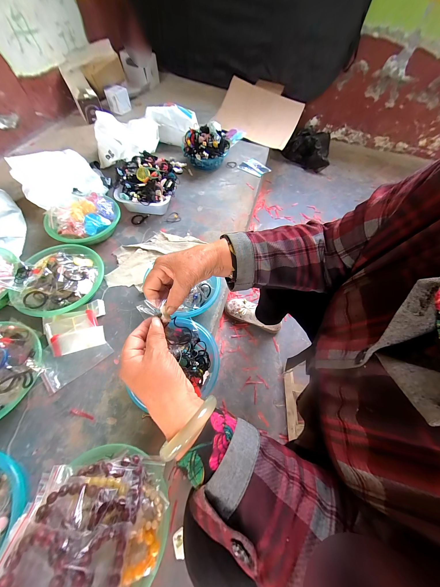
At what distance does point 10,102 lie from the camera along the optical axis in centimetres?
91.9

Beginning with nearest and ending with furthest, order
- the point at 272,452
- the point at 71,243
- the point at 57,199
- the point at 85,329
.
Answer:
the point at 272,452
the point at 85,329
the point at 71,243
the point at 57,199

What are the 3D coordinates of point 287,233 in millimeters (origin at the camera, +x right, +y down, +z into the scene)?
(107, -94, 303)

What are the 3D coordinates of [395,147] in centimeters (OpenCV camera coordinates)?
(138.3, -115.3, 151.6)

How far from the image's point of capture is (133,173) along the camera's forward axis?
733mm

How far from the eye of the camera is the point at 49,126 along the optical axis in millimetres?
1082

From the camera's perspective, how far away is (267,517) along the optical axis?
16.6 centimetres

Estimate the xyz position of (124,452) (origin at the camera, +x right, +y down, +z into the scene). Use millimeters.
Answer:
(-192, 321, 386)

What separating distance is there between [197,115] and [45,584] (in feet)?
6.342

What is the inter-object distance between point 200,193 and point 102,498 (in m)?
1.003

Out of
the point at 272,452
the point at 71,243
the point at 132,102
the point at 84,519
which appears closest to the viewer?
the point at 272,452

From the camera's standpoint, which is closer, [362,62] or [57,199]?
[57,199]

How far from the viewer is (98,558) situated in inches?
10.44

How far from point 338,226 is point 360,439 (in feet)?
0.855

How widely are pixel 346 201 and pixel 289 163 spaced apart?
48.3 cm

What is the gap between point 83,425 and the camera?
462 millimetres

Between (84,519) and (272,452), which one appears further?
(84,519)

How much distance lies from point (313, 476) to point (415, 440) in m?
0.113

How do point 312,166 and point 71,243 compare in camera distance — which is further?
point 312,166

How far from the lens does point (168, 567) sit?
48.6 cm

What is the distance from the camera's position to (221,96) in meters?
1.687

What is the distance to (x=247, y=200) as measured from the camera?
2.905 feet

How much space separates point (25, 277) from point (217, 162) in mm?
895
